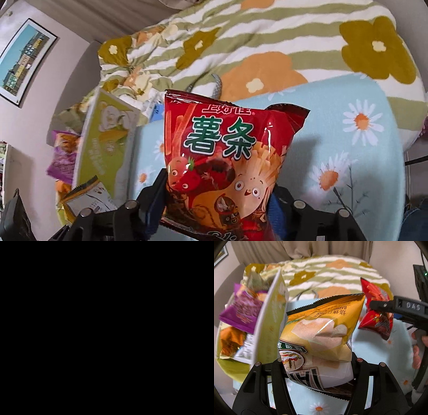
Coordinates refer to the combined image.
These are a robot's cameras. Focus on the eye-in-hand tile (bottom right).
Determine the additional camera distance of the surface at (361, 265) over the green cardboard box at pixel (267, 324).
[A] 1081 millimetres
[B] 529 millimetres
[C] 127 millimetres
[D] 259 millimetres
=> [B]
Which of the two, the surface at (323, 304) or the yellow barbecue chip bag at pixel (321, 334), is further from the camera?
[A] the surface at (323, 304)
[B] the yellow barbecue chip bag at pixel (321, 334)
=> [A]
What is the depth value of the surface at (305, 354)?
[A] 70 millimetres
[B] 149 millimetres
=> [A]
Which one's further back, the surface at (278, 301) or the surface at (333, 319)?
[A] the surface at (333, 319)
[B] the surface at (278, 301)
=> [B]
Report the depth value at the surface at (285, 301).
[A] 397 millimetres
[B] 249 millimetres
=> [B]
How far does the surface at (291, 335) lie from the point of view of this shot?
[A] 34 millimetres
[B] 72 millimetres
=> [B]
